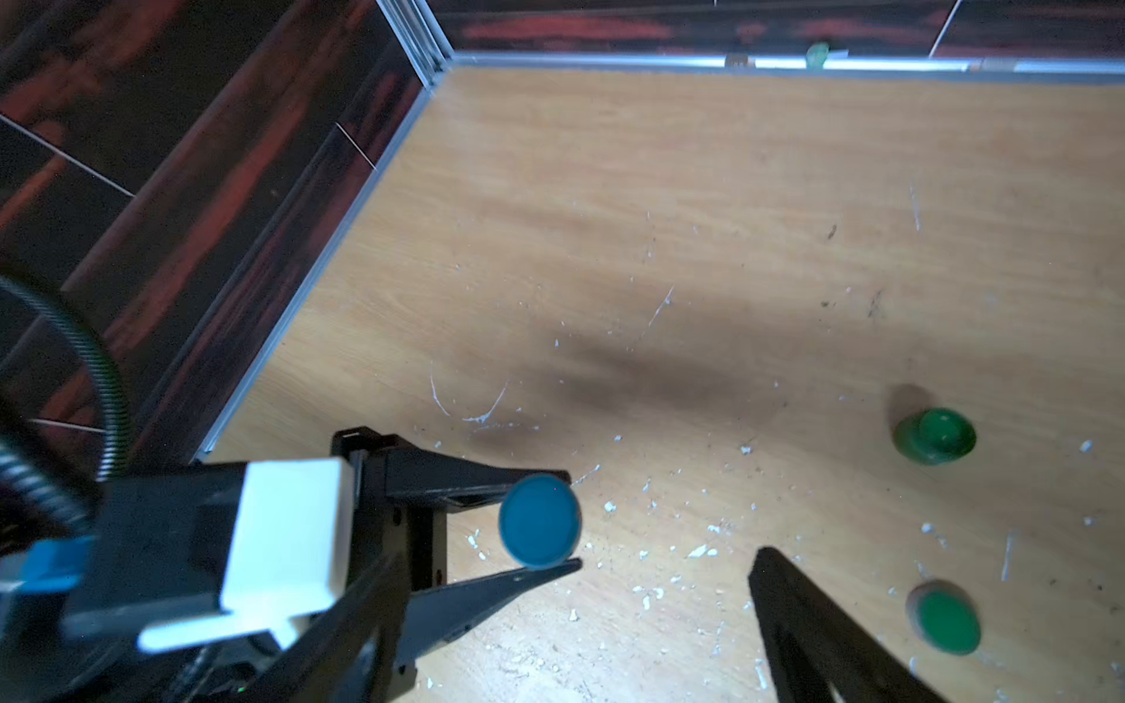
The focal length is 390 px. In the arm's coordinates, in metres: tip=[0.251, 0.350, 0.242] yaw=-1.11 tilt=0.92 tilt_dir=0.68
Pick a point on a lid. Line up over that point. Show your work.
Lid: at (541, 520)
Going straight down, the gripper lands at: (656, 551)
Error right in the image ≈ -0.027 m
Error up in the image ≈ 0.013 m
Image right, in the arm's axes = (cos(yaw), sin(yaw)) = (cos(-1.11), sin(-1.11)) = (0.445, -0.896)
Image up, in the arm's axes = (-sin(yaw), cos(yaw)) = (0.896, 0.445)
Move = error right × image right + error up × image up = -0.027 × (0.445, -0.896) + 0.013 × (0.896, 0.445) = (0.000, 0.030) m
New position = tip + move = (0.251, 0.350) + (0.000, 0.030) = (0.251, 0.380) m
Distance to move = √(0.000² + 0.030²) = 0.030 m
Lined up to begin with (within 0.02 m)? 0.030 ≥ 0.02, so no
